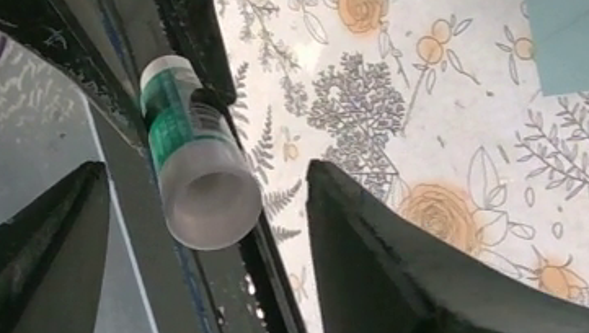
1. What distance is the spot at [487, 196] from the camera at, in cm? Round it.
Around 30 cm.
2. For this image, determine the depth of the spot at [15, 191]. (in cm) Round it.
Roughly 66 cm.
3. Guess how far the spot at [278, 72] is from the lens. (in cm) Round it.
That's 37 cm.
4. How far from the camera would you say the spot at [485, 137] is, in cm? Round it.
Maybe 29 cm.
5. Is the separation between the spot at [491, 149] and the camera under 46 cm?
Yes
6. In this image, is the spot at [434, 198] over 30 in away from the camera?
No
